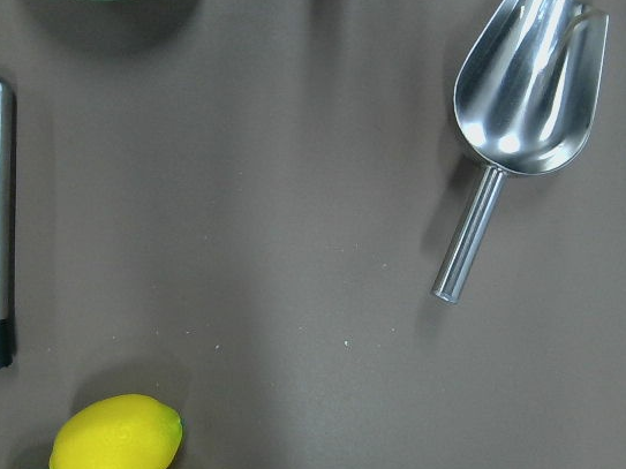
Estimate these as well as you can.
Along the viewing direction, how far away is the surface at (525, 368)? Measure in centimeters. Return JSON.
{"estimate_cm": 40.7}
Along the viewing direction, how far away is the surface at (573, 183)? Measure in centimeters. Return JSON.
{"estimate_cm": 39.6}
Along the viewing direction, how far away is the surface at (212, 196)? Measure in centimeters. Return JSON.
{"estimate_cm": 39.6}
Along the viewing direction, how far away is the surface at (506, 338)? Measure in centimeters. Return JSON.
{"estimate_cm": 40.5}
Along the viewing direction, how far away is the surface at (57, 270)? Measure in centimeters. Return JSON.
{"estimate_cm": 40.0}
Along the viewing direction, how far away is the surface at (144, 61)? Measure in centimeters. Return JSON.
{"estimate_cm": 38.8}
